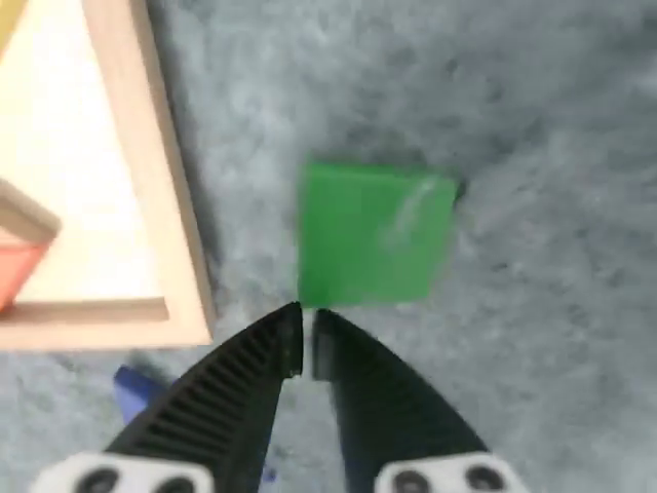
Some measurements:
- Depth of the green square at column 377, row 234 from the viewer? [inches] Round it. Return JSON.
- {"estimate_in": 5}
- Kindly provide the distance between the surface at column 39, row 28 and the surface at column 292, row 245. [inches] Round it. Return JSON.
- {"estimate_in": 3}
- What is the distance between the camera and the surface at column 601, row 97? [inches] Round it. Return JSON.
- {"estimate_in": 4}
